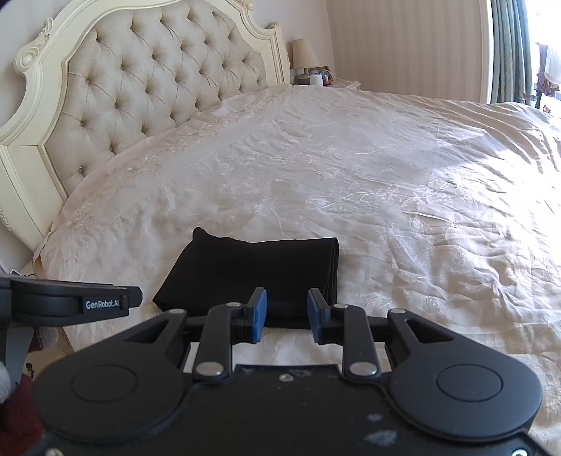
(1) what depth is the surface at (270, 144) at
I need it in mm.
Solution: About 883 millimeters.
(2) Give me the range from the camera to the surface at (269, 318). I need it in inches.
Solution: About 14.9 inches.
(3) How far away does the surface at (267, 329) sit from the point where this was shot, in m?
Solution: About 0.378 meters.
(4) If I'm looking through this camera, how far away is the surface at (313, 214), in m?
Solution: About 0.558 meters.
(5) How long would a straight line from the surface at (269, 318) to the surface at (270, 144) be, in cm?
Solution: About 66.5 centimeters.
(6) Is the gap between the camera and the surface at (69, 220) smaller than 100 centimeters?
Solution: Yes.
